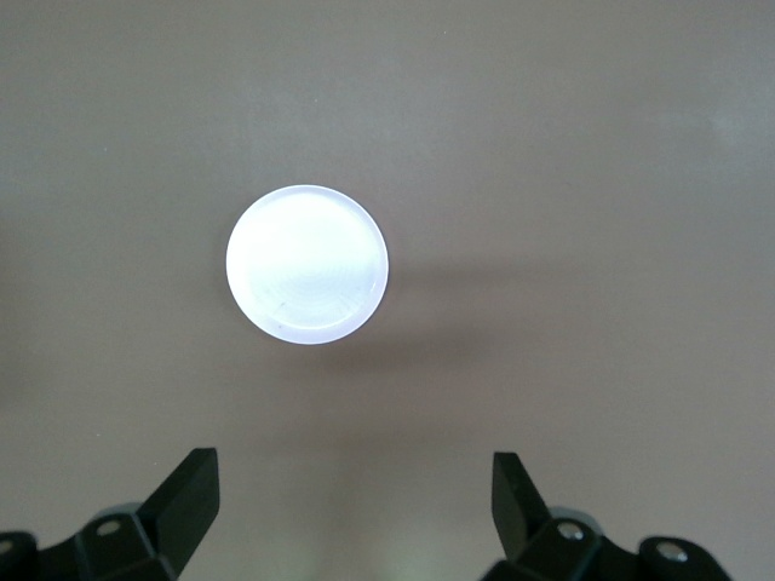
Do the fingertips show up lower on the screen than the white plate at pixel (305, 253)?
yes

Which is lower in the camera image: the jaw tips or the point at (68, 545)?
the point at (68, 545)

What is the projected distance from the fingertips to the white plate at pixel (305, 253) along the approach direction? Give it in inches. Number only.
15.8

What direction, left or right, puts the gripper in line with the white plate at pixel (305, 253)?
left

